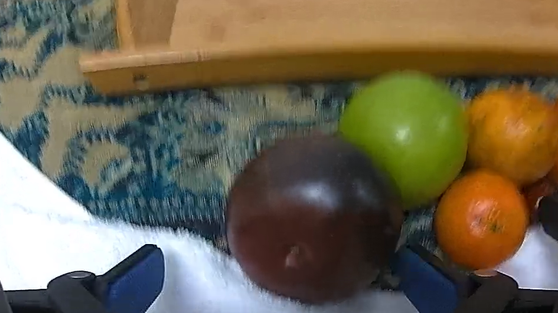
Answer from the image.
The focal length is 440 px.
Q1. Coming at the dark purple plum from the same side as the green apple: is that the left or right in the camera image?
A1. right

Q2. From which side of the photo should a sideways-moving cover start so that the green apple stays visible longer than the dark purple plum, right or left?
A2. left

